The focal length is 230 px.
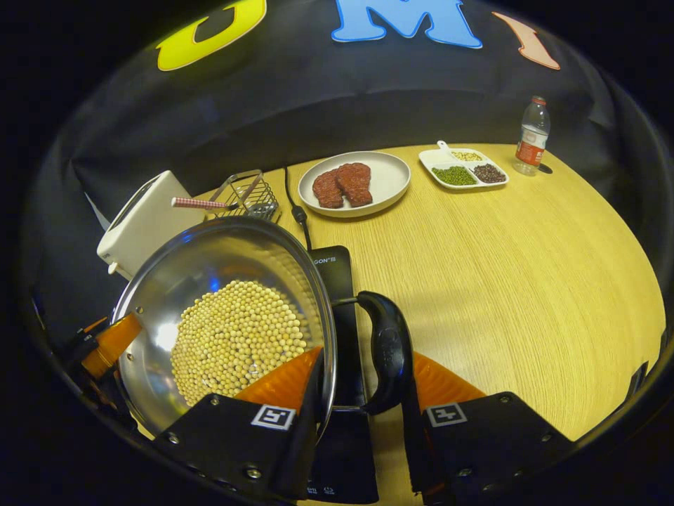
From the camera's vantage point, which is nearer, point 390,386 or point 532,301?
point 390,386

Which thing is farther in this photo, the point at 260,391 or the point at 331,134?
the point at 331,134

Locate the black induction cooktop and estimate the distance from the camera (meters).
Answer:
[335, 274], 0.221 meters

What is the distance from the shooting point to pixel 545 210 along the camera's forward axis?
26.8 centimetres

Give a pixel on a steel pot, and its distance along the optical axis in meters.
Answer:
[201,274], 0.226 meters

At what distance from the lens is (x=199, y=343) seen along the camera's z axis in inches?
7.41

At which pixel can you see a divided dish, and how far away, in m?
(463, 169), 0.363 m

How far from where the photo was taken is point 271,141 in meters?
0.453

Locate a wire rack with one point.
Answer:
(245, 192)

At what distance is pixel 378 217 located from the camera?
0.347 metres

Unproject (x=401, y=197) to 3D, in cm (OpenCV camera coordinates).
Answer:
(11.1, -11.0, 36.6)

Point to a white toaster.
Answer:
(140,225)

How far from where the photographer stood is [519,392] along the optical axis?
13.2cm

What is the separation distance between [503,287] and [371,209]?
0.222 meters

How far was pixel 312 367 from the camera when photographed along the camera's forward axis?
10.7 cm

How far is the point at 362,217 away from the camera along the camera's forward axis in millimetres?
354

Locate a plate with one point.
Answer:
(390, 176)

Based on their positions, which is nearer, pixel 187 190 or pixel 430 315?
pixel 430 315

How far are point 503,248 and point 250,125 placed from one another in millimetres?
560

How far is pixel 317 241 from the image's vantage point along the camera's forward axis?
342 millimetres

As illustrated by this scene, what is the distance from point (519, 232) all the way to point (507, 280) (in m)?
0.105

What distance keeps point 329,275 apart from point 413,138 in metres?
0.457

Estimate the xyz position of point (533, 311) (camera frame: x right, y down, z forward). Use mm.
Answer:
(235, 80, 185)
